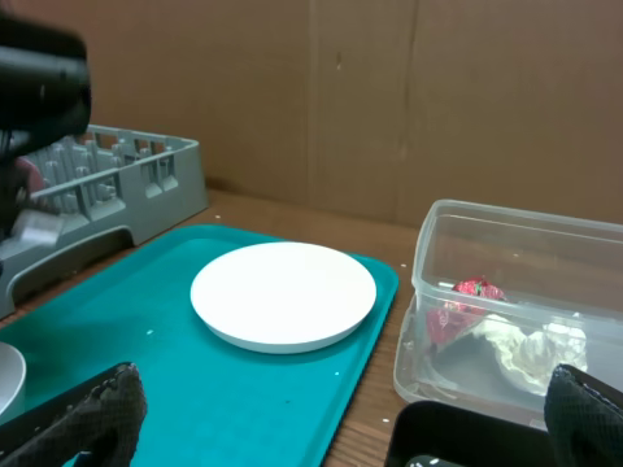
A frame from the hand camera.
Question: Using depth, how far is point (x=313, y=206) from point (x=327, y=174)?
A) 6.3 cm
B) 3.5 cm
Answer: A) 6.3 cm

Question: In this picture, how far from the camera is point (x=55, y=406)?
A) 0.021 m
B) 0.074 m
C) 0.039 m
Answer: B) 0.074 m

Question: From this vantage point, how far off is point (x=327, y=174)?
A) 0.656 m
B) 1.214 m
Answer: A) 0.656 m

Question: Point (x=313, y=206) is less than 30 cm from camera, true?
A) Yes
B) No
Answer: B) No

